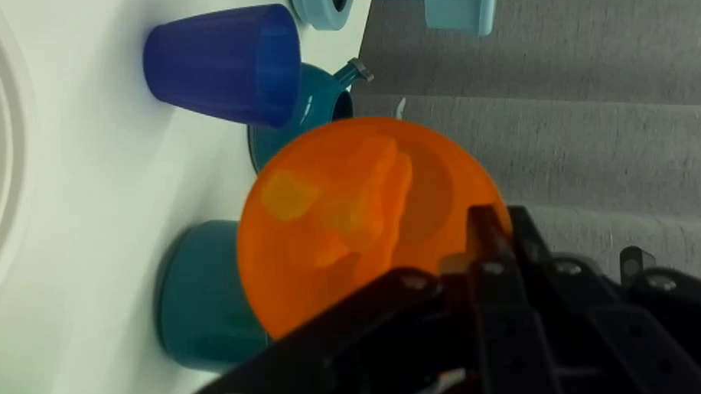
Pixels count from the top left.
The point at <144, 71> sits 35 cm from the camera.
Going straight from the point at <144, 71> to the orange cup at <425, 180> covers 24 cm.
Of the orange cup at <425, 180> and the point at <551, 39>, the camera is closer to the orange cup at <425, 180>.
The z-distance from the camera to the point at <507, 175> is 104 cm.
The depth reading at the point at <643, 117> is 102 cm.
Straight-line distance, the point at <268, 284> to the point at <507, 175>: 93 cm.
